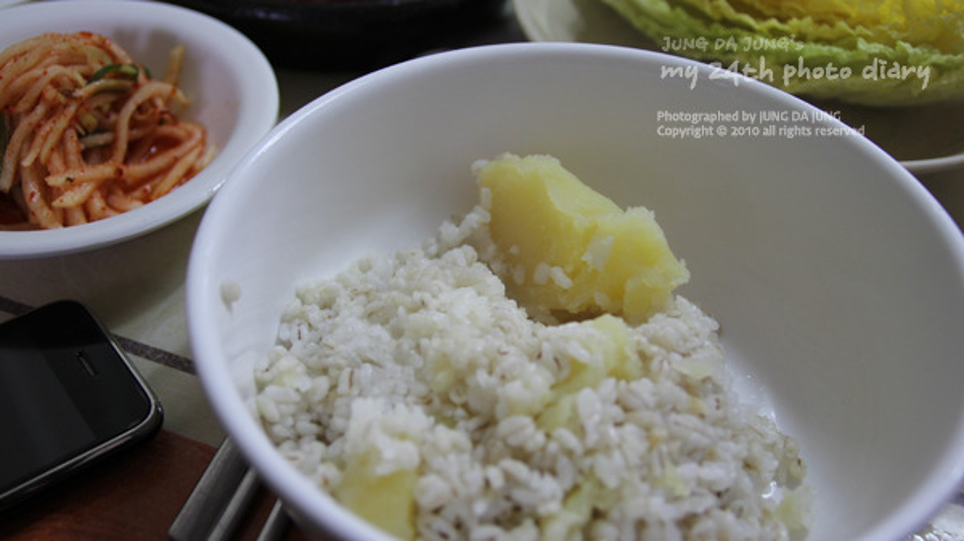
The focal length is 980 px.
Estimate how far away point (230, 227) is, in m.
0.185
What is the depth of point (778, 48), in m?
0.265
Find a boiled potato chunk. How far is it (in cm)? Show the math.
Pixel: (575, 243)
Endpoints: (476, 174), (665, 302)
Size in pixels = sqrt((665 - 476)**2 + (302 - 174)**2) = 228 px
Actual size ~ 4.8 cm
Depth = focal length * actual size / size in pixels = 980 * 4.8 / 228 = 20.6 cm
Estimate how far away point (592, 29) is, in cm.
29.7
